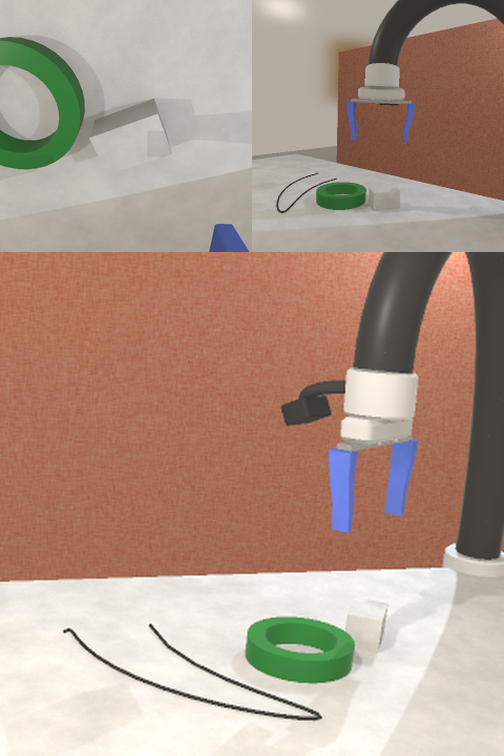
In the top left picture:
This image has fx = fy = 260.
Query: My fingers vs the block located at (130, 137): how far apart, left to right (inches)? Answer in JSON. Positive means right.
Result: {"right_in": 0.6}
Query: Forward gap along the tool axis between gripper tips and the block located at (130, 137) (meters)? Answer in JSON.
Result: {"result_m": 0.100}
